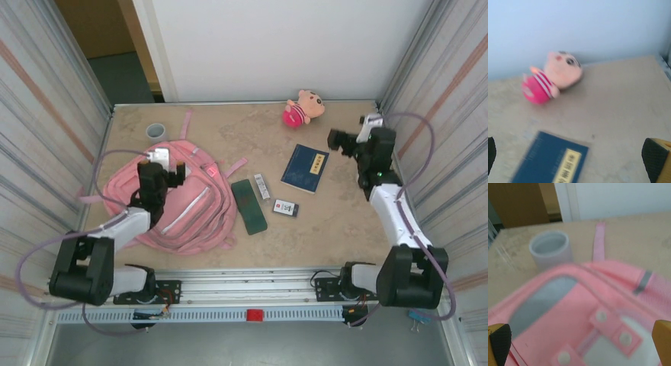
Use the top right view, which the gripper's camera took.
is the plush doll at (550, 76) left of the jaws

yes

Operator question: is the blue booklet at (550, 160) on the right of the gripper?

no

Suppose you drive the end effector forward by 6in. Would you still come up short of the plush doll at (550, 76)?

yes

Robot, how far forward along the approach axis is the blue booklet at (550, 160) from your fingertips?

143mm

